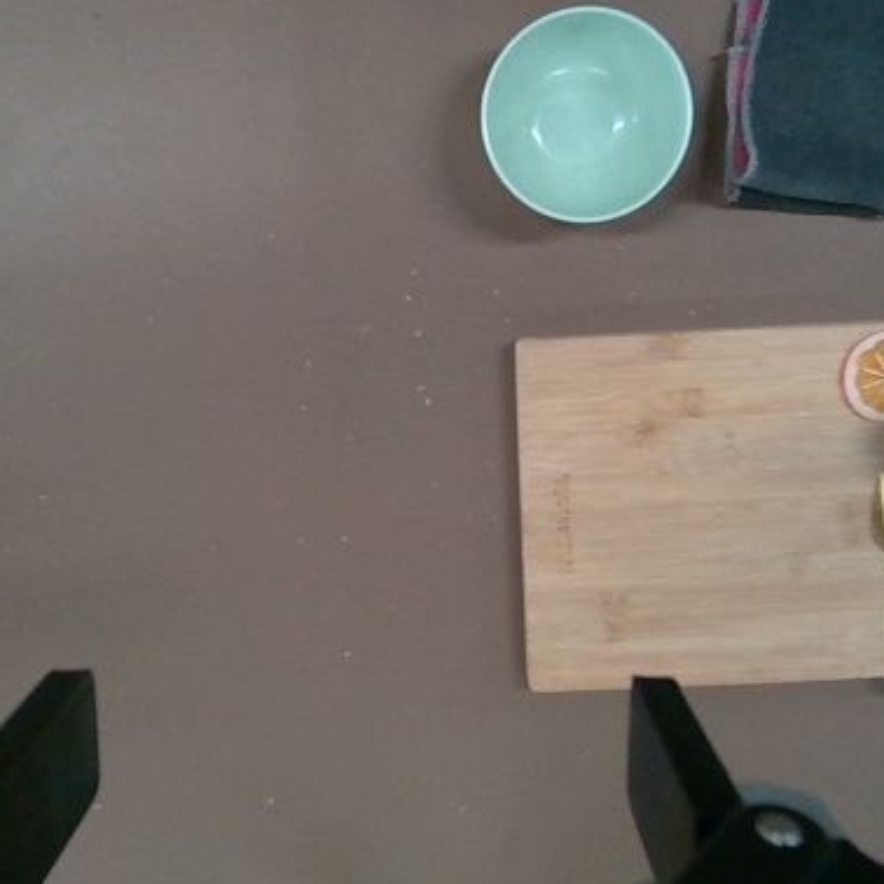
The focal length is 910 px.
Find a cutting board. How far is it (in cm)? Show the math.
Position in the image: (702, 529)
Opposite edges: (775, 328), (789, 681)
Span in the image = sqrt((789 - 775)^2 + (681 - 328)^2) = 353 px
True span ≈ 23.7 cm
Distance = focal length * true span / span in the image = 910 * 23.7 / 353 = 61.1 cm
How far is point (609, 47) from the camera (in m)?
0.525
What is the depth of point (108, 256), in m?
0.585
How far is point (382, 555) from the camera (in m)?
0.610
